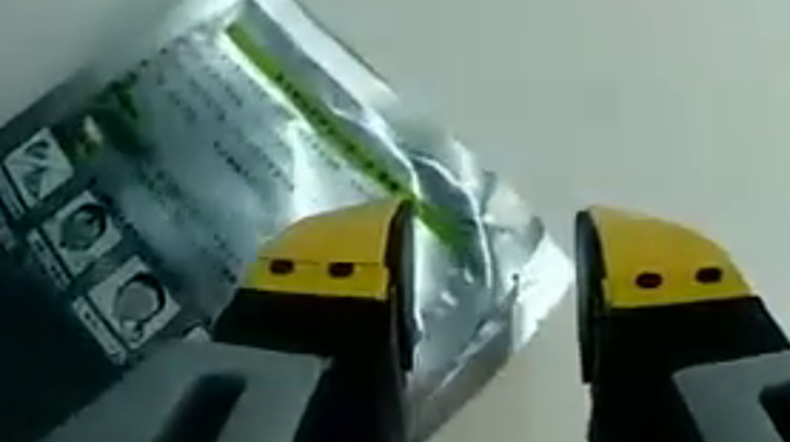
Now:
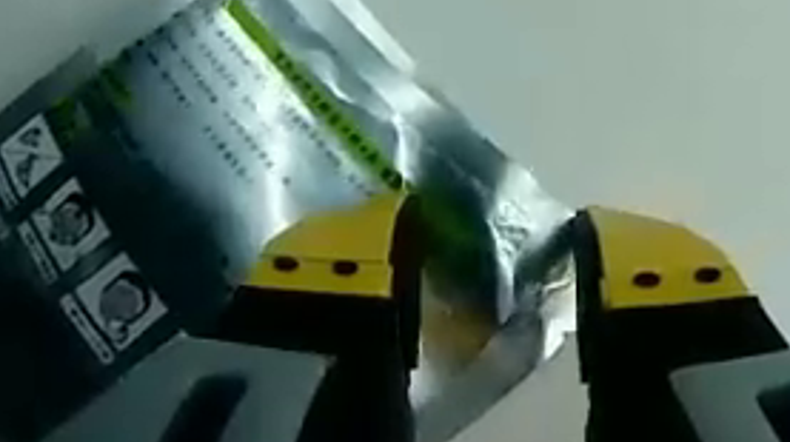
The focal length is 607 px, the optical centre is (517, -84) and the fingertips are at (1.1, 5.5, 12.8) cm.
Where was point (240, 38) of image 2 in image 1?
[243, 61]
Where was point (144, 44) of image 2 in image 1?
[148, 64]
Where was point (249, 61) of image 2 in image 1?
[253, 81]
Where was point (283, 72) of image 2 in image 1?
[284, 91]
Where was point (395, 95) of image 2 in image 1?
[386, 112]
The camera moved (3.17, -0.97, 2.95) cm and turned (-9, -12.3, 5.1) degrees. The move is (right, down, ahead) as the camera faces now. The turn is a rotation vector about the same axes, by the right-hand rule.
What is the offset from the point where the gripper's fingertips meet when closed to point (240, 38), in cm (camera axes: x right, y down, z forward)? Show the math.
Same point in image 1: (243, 61)
Lens distortion: large, but it mostly cancels out here
Without the rotation = (243, 61) rotated by (9, 12.3, -5.1) degrees = (401, -27)
Parallax in x = 401 - 240 = 161 px
Pixels from centre = 401 - 517 = -116 px
Depth = (focal length · move right - pixels from centre · move ahead) / parallax = (607 · 3.17 - (-116) · 2.95) / 161 = (1924.19 - (-342.2)) / 161 = 2266.39 / 161 = 14.1 cm
Right of the camera ≈ -7.0 cm
Down from the camera ≈ 3.1 cm
From the fingertips = (right, down, depth) - fingertips = (-7.0, 3.1, 14.1) - (1.1, 5.5, 12.8) = (-8.1, -2.4, 1.3) cm
Between the fingers? no
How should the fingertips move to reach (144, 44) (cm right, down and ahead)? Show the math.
Same point in image 1: (148, 64)
Lens distortion: large, but it mostly cancels out here
Without the rotation = (148, 64) rotated by (9, 12.3, -5.1) degrees = (324, -20)
Parallax in x = 324 - 144 = 180 px
Pixels from centre = 324 - 517 = -193 px
Depth = (focal length · move right - pixels from centre · move ahead) / parallax = (607 · 3.17 - (-193) · 2.95) / 180 = (1924.19 - (-569.35)) / 180 = 2493.54 / 180 = 13.9 cm
Right of the camera ≈ -10.1 cm
Down from the camera ≈ 3.4 cm
From the fingertips = (right, down, depth) - fingertips = (-10.1, 3.4, 13.9) - (1.1, 5.5, 12.8) = (-11.2, -2.1, 1.1) cm
Between the fingers? no
